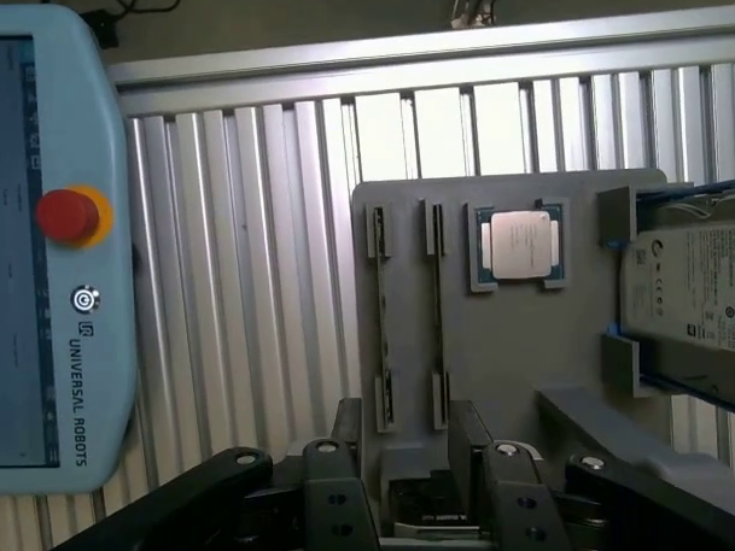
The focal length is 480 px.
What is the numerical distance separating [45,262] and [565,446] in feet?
1.159

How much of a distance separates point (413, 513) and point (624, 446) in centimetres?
11.0

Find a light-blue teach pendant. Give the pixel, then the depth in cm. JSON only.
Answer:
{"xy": [40, 227], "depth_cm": 26.1}

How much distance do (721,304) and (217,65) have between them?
32.2cm

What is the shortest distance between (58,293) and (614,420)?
328 mm

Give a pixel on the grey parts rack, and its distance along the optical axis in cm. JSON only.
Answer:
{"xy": [548, 379], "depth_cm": 31.8}

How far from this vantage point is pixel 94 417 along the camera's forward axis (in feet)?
0.940

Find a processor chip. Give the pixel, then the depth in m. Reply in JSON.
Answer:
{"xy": [518, 245], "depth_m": 0.300}

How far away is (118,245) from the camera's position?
28.3 centimetres

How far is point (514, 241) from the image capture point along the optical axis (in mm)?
300

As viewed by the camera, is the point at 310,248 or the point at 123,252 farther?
the point at 310,248

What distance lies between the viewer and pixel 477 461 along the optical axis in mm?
110

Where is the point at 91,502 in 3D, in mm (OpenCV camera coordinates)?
(-194, 159, 327)

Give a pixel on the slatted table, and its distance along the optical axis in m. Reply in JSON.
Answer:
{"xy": [258, 264], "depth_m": 0.324}

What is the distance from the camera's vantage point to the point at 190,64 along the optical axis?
316 mm

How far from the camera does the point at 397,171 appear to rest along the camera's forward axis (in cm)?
32.1

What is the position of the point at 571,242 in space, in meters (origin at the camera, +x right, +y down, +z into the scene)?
(0.135, -0.022, 0.314)

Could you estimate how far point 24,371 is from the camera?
0.289 m

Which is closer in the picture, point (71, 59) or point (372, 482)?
point (71, 59)

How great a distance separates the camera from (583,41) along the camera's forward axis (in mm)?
320

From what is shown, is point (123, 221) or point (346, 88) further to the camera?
point (346, 88)

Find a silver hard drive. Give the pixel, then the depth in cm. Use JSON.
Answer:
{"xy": [693, 287], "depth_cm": 24.1}
